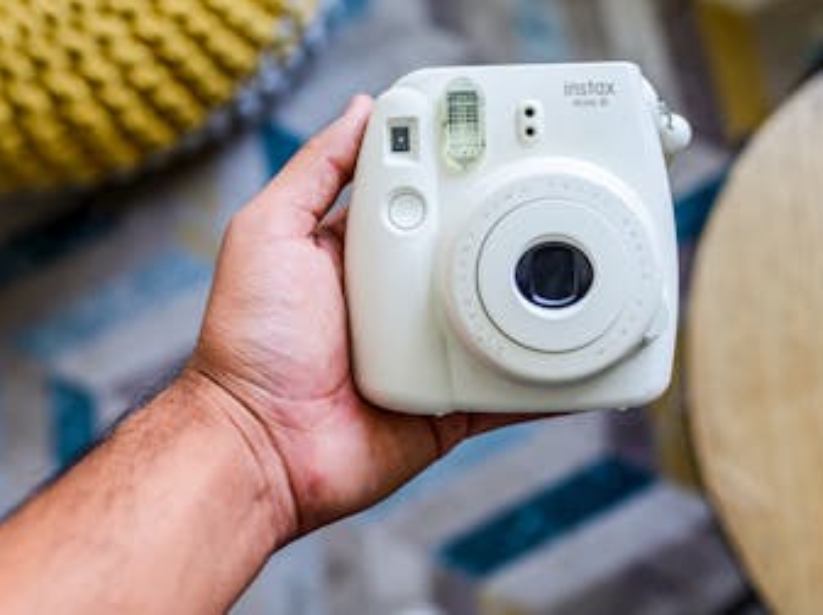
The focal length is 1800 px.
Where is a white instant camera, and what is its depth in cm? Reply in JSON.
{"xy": [514, 240], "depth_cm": 59.8}
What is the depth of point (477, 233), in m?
0.60
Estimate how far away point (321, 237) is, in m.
0.66
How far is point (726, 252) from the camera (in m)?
0.71
